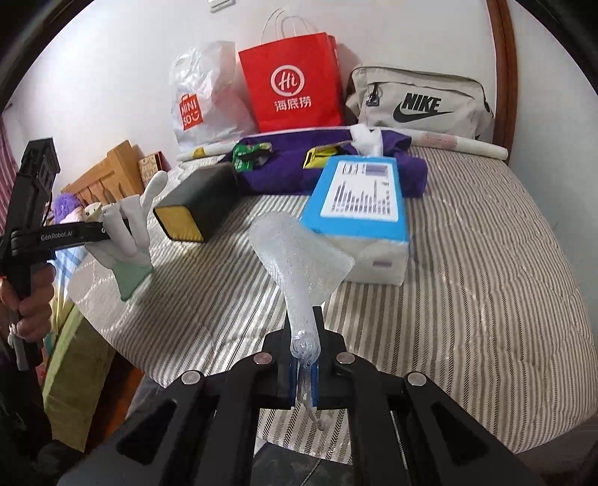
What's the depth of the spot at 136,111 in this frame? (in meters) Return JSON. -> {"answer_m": 0.654}
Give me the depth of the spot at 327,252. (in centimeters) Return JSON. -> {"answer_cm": 14.9}
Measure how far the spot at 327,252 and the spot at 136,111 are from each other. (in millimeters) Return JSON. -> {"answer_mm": 1086}
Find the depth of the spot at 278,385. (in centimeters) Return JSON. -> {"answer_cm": 7.0}
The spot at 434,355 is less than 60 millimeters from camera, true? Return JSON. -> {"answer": false}
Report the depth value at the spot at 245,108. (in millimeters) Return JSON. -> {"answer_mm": 534}
